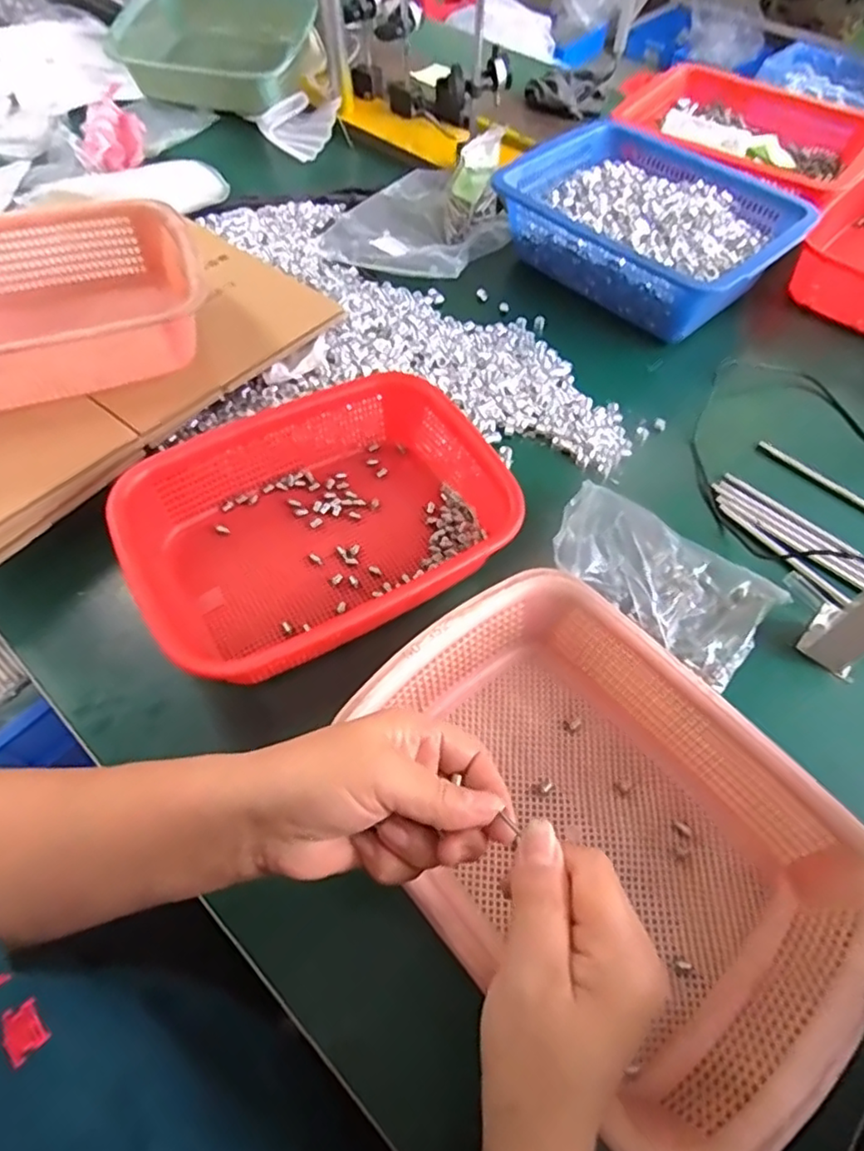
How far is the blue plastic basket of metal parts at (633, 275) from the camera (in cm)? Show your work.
Edge pixels: (513, 162), (756, 282)
Physical size ≈ 32.6 cm
Size in the image = √((756 - 513)² + (282 - 162)²) = 271 px
Focal length ≈ 630 px
Distance from the camera = focal length × physical size / size in the image = 630 × 32.6 / 271 = 75.8 cm
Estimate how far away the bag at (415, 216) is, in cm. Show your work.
Edge pixels: (321, 237), (510, 237)
Physical size ≈ 23.4 cm
Size in the image = 510 - 321 = 189 px
Distance from the camera = focal length × physical size / size in the image = 630 × 23.4 / 189 = 78.0 cm
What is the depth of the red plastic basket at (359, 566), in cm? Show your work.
Edge pixels: (137, 608), (491, 446)
Physical size ≈ 32.3 cm
Size in the image = √((491 - 137)² + (608 - 446)²) = 389 px
Distance from the camera = focal length × physical size / size in the image = 630 × 32.3 / 389 = 52.3 cm
